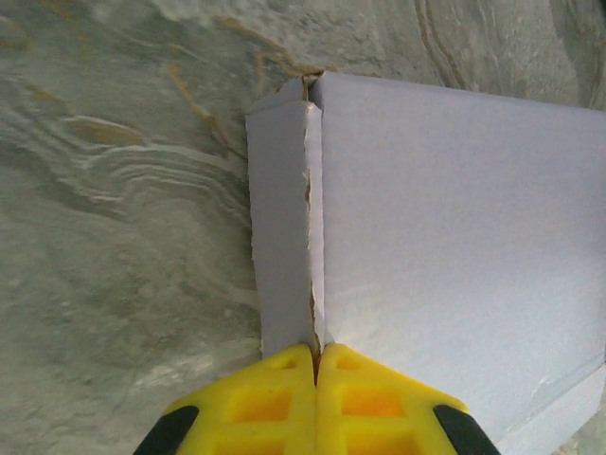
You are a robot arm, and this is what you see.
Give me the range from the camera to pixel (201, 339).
10.5 centimetres
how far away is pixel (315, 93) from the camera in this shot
8.2 centimetres
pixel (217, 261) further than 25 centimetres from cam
no
